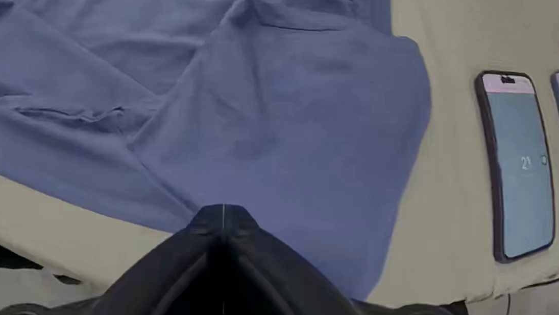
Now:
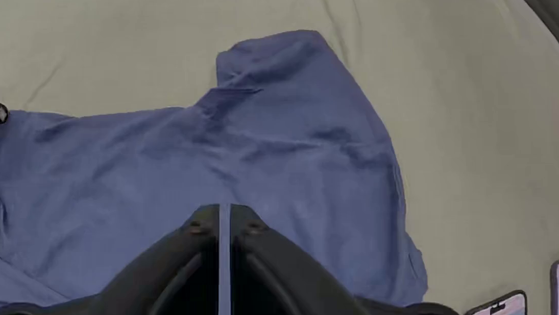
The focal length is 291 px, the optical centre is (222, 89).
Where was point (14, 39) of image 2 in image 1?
out of view
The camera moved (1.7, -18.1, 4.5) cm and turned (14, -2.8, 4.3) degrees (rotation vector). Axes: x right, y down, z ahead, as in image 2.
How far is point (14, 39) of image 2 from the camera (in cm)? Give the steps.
In image 1: out of view, so can't triangulate
Depth ≈ 64.3 cm
